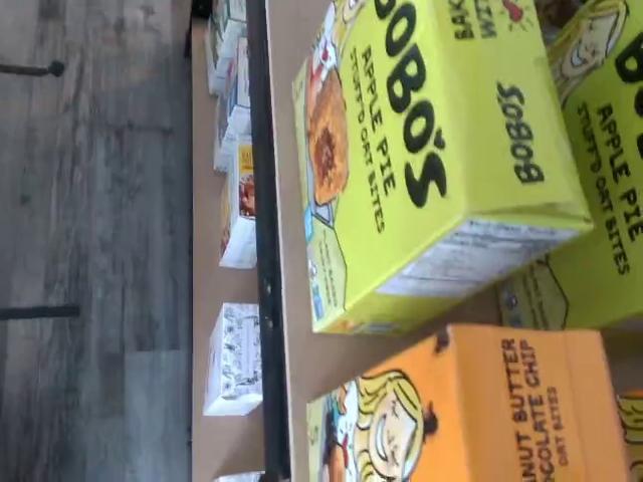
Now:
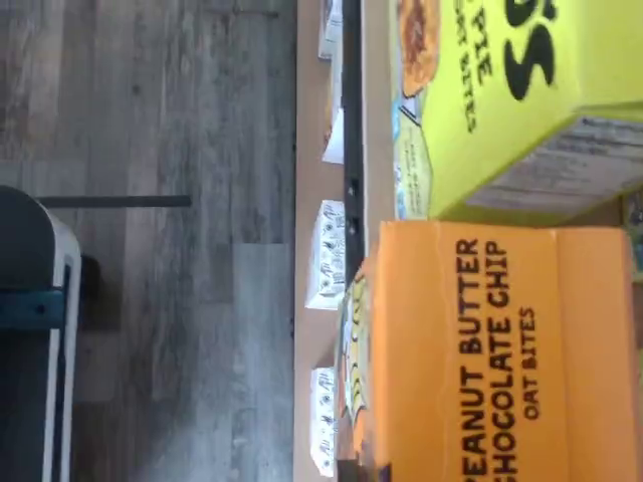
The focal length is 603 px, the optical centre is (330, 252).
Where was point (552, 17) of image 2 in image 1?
[441, 147]
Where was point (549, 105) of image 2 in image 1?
[443, 212]
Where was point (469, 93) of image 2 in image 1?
[377, 202]
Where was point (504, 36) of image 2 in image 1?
[404, 160]
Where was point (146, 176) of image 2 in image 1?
[31, 286]
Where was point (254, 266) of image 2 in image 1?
[148, 375]
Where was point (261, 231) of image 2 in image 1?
[156, 337]
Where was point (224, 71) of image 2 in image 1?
[118, 181]
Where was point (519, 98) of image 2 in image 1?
[419, 206]
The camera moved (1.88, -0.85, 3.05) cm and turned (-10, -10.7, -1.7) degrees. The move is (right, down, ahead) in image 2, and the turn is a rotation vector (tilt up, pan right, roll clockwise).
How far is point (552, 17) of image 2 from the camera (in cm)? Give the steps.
Match in image 1: (441, 147)
Lens distortion: small
Corrected for the turn = (441, 147) rotated by (10, 10.7, 1.7) degrees = (577, 30)
Disparity in x = 577 - 552 = 25 px
Pixels from centre = 577 - 330 = 247 px
Depth = (focal length * move right - pixels from centre * move ahead) / disparity = (603 * 1.88 - 247 * 3.05) / 25 = (1133.64 - 753.35) / 25 = 380.29 / 25 = 15.2 cm
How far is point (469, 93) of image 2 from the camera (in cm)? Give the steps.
Match in image 1: (377, 202)
Lens distortion: small
Corrected for the turn = (377, 202) rotated by (10, 10.7, 1.7) degrees = (500, 93)
Disparity in x = 500 - 469 = 31 px
Pixels from centre = 500 - 330 = 170 px
Depth = (focal length * move right - pixels from centre * move ahead) / disparity = (603 * 1.88 - 170 * 3.05) / 31 = (1133.64 - 518.5) / 31 = 615.14 / 31 = 19.8 cm
